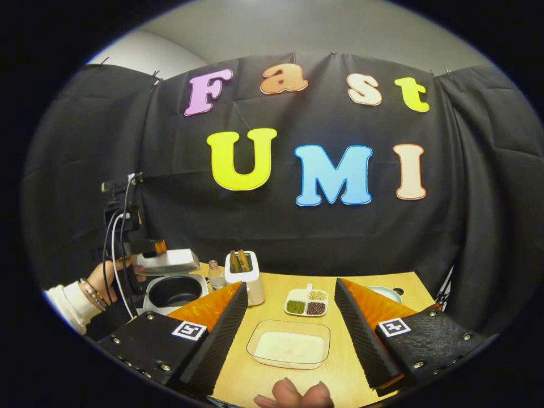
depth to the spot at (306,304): 581 millimetres
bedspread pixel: bedspread not visible
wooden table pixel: (385,280)
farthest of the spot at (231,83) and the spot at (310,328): the spot at (231,83)
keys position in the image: keys not found
